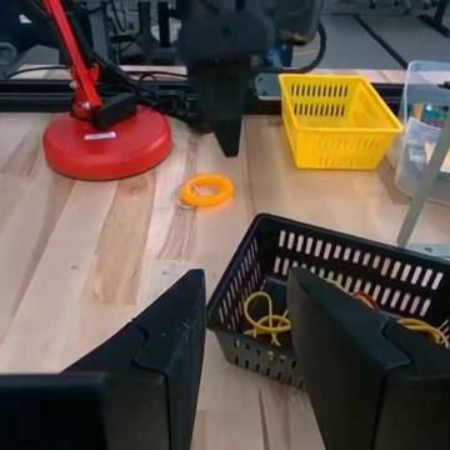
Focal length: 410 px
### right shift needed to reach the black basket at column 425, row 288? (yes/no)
yes

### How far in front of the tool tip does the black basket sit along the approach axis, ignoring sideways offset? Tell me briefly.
About 14.9 cm, forward only.

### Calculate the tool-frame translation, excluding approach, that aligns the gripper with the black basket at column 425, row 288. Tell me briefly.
The gripper should go 13.3 cm right and 8.5 cm down.

